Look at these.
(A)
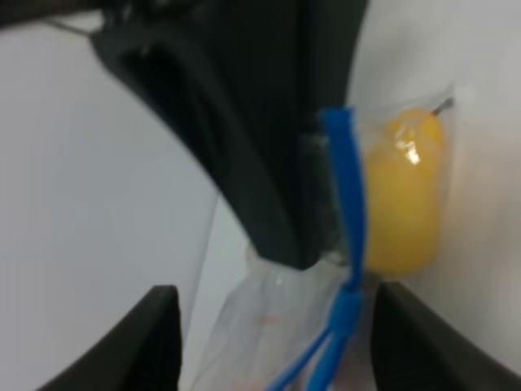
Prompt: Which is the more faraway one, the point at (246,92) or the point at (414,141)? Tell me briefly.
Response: The point at (414,141) is farther.

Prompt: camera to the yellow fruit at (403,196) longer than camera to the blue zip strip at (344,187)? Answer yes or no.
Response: yes

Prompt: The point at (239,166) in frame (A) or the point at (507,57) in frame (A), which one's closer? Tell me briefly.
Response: the point at (239,166) in frame (A)

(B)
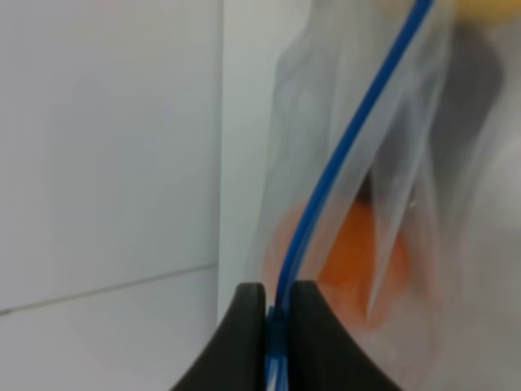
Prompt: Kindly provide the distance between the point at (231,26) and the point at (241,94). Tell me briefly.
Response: About 60 mm.

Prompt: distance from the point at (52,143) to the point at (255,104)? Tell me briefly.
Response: Close to 170 mm.

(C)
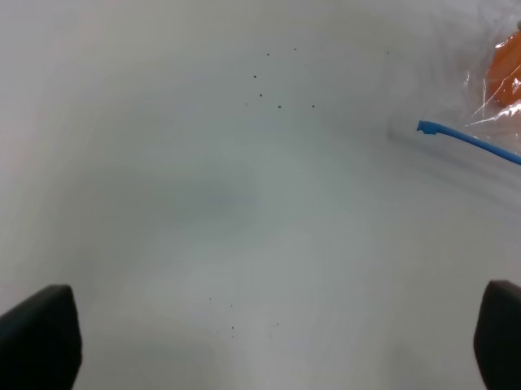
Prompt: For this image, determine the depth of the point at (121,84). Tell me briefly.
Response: Its depth is about 485 mm.

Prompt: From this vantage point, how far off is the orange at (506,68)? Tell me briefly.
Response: Depth: 503 mm.

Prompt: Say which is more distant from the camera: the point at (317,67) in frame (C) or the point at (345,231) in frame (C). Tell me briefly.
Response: It would be the point at (317,67) in frame (C).

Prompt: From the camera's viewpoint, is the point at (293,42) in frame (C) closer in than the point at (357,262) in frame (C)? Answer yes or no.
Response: no

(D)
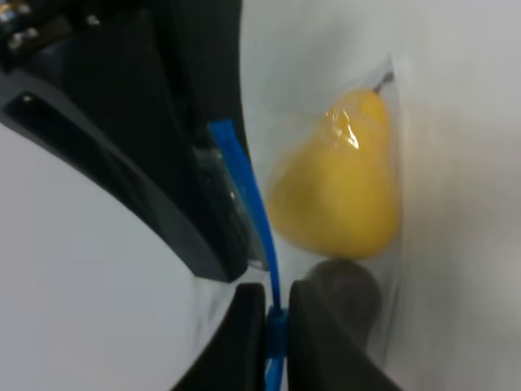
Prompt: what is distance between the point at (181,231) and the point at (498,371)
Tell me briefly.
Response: I'd say 169 mm.

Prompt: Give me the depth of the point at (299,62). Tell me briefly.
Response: Estimated at 344 mm.

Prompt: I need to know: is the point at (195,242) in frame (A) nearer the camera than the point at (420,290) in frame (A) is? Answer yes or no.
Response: no

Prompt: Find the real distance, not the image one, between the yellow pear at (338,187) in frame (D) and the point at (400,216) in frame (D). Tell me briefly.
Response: Looks like 43 mm.

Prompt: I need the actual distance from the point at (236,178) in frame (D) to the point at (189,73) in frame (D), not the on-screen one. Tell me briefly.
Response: Just about 26 mm.

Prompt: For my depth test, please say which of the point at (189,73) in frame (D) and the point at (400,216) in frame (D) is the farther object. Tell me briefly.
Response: I'd go with the point at (400,216) in frame (D).

